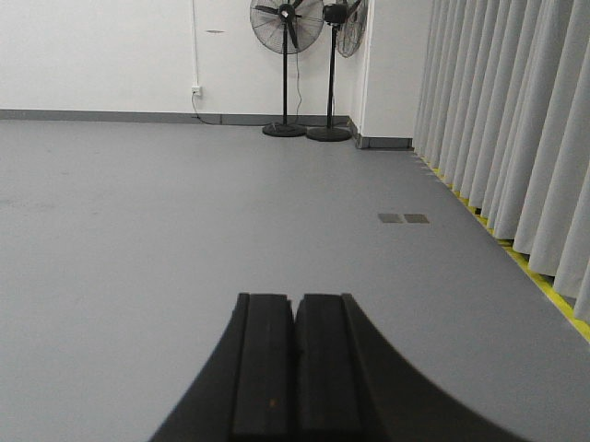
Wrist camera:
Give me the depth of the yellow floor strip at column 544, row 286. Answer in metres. 1.803 m
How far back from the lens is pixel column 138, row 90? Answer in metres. 4.140 m
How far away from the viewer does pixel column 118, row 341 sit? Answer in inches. 58.0 in
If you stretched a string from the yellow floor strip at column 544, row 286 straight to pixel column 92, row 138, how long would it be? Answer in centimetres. 331.8 cm
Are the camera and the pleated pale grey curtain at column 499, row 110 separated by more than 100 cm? Yep
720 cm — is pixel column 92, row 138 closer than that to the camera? Yep
